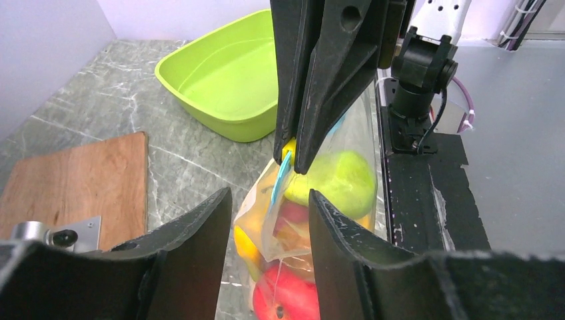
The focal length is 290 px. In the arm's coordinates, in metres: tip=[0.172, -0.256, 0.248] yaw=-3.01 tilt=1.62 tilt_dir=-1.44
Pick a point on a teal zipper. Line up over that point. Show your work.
Teal zipper: pixel (282, 175)
Spot straight below the gripper: (289, 288)
Error right in the image: about 0.006 m, after correcting for the viewing angle (in raw pixels, the point is left of the landing spot)
Error up in the image: about 0.010 m
Image right, in the arm's axes = (cos(yaw), sin(yaw)) = (cos(-3.01), sin(-3.01)) = (-0.991, -0.131)
Image up, in the arm's axes = (-sin(yaw), cos(yaw)) = (0.131, -0.991)
Move = error right * image right + error up * image up = 0.006 * (-0.991, -0.131) + 0.010 * (0.131, -0.991) = (-0.005, -0.011) m
New position = tip + move = (0.172, -0.256) + (-0.005, -0.011) = (0.167, -0.267) m
Length of the move = sqrt((-0.005)^2 + (-0.011)^2) = 0.012 m
Lined up already (within 0.02 m)? 0.012 < 0.02, so yes
